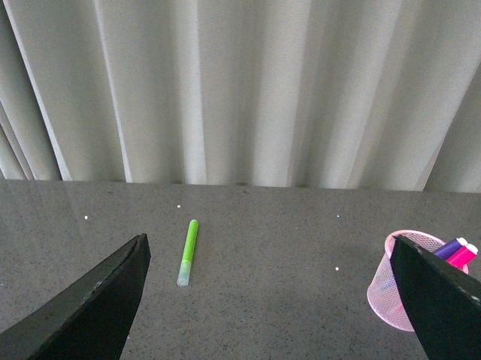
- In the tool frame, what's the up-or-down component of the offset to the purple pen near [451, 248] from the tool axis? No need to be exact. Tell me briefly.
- Target offset 6 inches down.
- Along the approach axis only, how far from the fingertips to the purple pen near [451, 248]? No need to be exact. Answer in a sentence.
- The purple pen near [451, 248] is 7 inches ahead.
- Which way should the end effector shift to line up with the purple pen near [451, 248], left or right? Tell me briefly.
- Right, I think.
